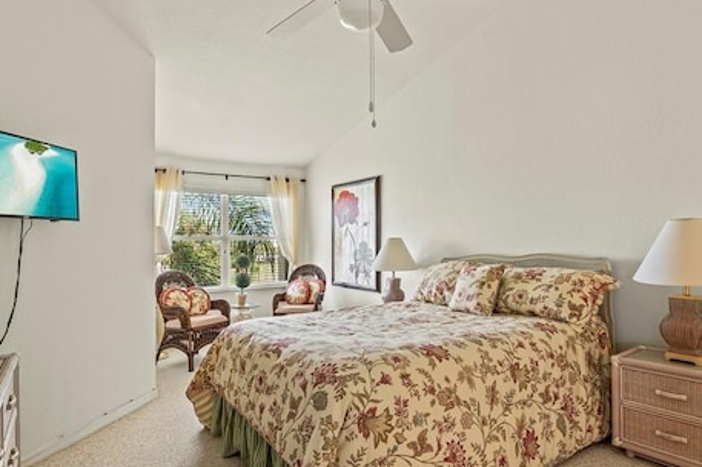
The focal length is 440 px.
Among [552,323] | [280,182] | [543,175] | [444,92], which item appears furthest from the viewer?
[280,182]

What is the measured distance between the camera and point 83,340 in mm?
2723

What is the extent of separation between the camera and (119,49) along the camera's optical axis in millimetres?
3107

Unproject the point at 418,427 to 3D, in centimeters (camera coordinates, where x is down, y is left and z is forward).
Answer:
(76, -27, 169)

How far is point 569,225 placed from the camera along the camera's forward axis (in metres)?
3.13

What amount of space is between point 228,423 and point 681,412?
7.76 ft

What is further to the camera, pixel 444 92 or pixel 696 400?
pixel 444 92

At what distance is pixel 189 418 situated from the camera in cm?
298

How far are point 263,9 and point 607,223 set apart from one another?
9.04 ft

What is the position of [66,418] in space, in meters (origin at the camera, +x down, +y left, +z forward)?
(1.08, 1.64, 2.55)

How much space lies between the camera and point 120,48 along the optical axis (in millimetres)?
3123

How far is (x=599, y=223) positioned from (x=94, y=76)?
11.2 ft

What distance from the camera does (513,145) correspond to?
11.5ft

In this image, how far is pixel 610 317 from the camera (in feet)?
9.22

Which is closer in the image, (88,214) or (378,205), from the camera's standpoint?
(88,214)

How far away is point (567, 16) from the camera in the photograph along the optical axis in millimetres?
3188

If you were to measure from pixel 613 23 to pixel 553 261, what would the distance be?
1.61m

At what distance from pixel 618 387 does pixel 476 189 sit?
1.89m

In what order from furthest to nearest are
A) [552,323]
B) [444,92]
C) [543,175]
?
[444,92] > [543,175] > [552,323]

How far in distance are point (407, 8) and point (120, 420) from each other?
11.7 feet

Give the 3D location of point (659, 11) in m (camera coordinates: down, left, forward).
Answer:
(-1.34, -1.87, 2.71)

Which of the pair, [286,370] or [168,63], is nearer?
[286,370]

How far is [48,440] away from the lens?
2.42 meters
